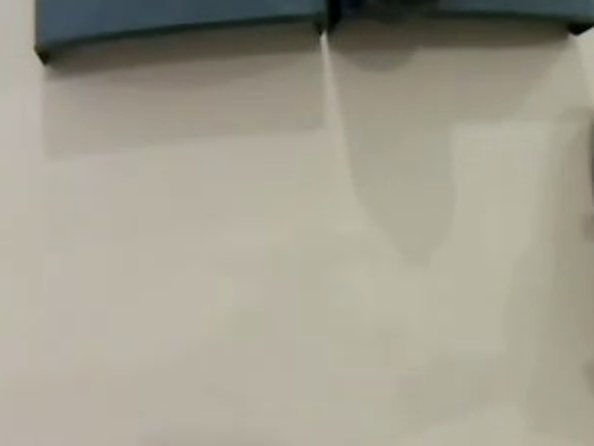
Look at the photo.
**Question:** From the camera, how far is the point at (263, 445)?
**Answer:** About 48.1 cm

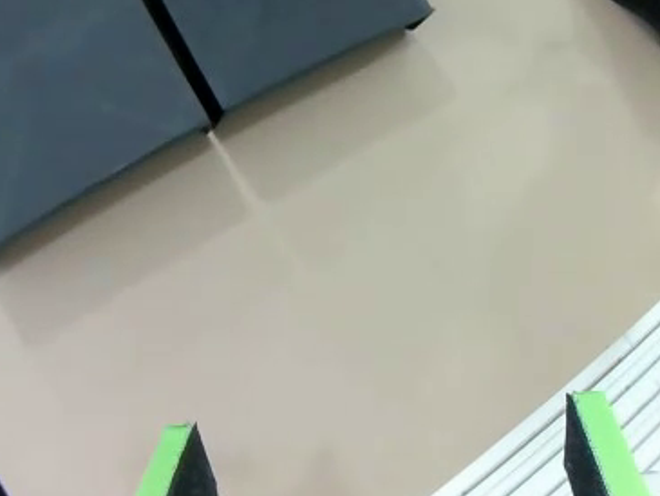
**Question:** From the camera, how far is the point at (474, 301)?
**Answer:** About 55.0 cm

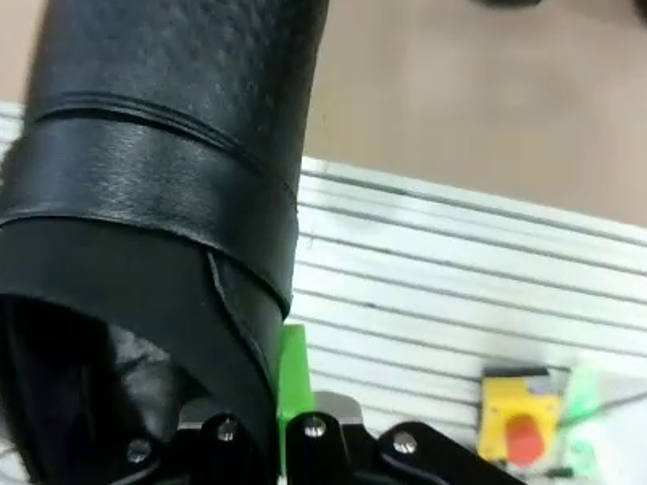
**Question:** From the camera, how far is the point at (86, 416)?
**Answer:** About 13.4 cm

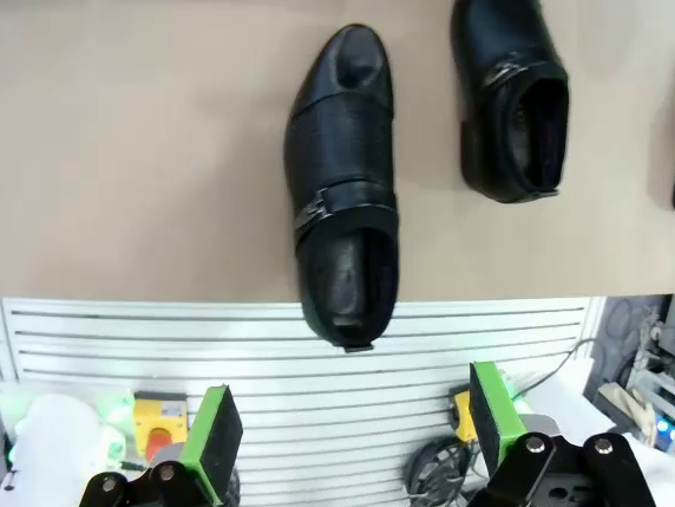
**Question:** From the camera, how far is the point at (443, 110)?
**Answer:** About 39.5 cm

